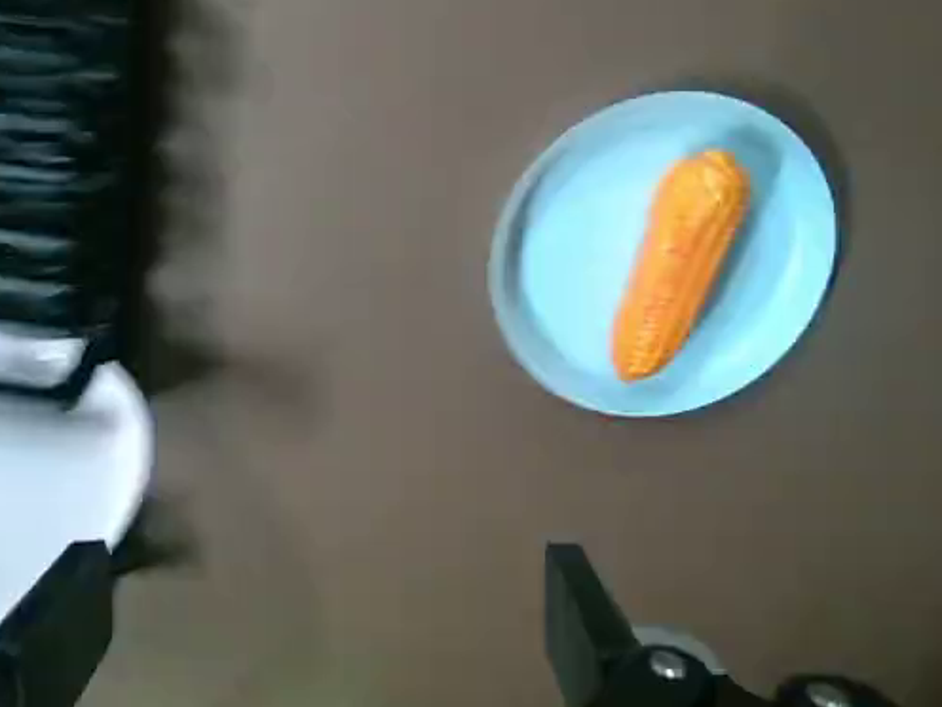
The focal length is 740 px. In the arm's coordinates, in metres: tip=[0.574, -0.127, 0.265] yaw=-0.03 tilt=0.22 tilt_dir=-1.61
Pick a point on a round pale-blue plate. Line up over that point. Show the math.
Round pale-blue plate: pixel (570, 230)
Going straight down, the gripper lands at: (359, 228)
Offset right in the picture: about 0.118 m
Offset up in the picture: about -0.001 m
Picture right, in the arm's axes = (cos(yaw), sin(yaw)) = (cos(-0.03), sin(-0.03)) = (1.000, -0.030)
Picture up, in the arm's axes = (-sin(yaw), cos(yaw)) = (0.030, 1.000)
Move = offset right * picture right + offset up * picture up = 0.118 * (1.000, -0.030) + (-0.001) * (0.030, 1.000) = (0.118, -0.005) m
Target = tip + move = (0.574, -0.127) + (0.118, -0.005) = (0.692, -0.132) m
Distance to move = sqrt(0.118^2 + (-0.005)^2) = 0.118 m
Lined up before the move (within 0.02 m)? 0.118 >= 0.02, so no
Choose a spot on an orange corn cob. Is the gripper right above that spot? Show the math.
Orange corn cob: pixel (697, 211)
Going straight down, the gripper lands at: (359, 228)
Offset right in the picture: about 0.170 m
Offset up in the picture: about 0.019 m
Picture right, in the arm's axes = (cos(yaw), sin(yaw)) = (cos(-0.03), sin(-0.03)) = (1.000, -0.030)
Picture up, in the arm's axes = (-sin(yaw), cos(yaw)) = (0.030, 1.000)
Move = offset right * picture right + offset up * picture up = 0.170 * (1.000, -0.030) + 0.019 * (0.030, 1.000) = (0.171, 0.014) m
Target = tip + move = (0.574, -0.127) + (0.171, 0.014) = (0.745, -0.113) m
Distance to move = sqrt(0.171^2 + 0.014^2) = 0.172 m
Lined up (within 0.02 m)? 0.172 >= 0.02, so no
